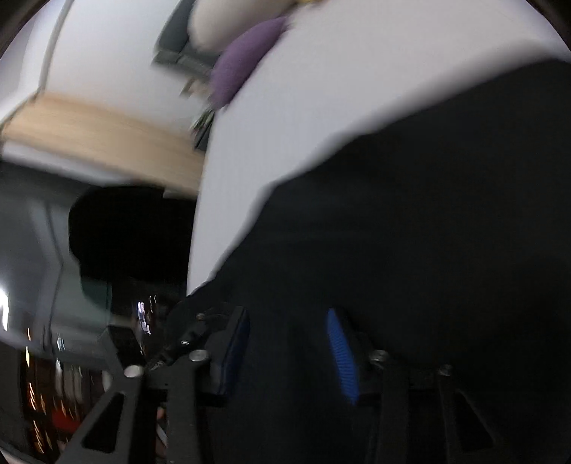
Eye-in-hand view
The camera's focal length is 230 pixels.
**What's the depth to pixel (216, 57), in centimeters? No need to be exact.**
142

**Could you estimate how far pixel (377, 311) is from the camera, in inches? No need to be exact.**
5

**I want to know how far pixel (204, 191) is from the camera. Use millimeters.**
519

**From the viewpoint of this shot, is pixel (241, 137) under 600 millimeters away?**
yes

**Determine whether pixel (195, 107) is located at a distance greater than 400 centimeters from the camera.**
no

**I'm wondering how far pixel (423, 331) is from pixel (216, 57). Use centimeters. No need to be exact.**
206

